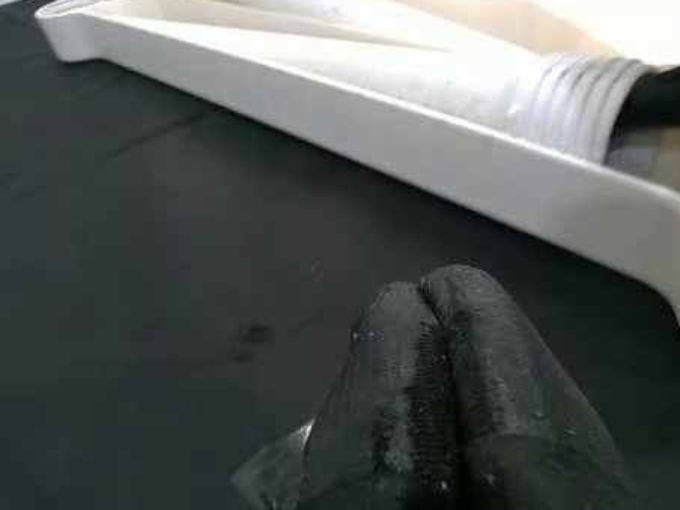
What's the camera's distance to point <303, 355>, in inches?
8.1 inches
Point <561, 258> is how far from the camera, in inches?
8.4 inches
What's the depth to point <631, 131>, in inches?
7.8 inches
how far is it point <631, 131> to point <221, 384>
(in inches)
6.3 inches
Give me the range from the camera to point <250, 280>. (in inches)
9.4 inches
